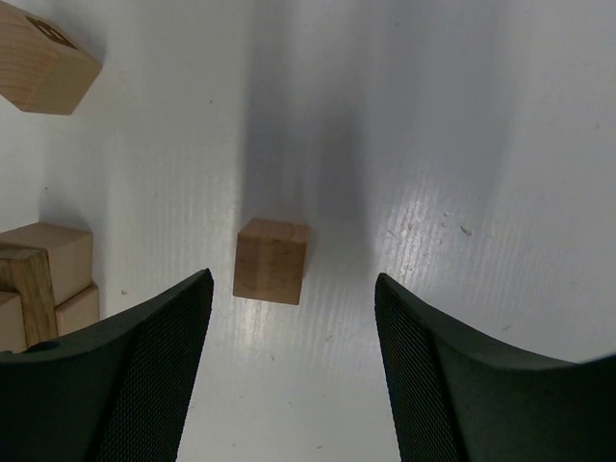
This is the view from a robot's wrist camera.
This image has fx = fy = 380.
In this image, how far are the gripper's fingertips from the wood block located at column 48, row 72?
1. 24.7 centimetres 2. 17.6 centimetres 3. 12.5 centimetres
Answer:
3
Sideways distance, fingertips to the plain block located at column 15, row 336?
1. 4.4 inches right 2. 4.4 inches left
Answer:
2
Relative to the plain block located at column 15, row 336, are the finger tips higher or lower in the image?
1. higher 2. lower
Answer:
1
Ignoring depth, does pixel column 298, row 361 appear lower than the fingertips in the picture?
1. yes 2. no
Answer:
1
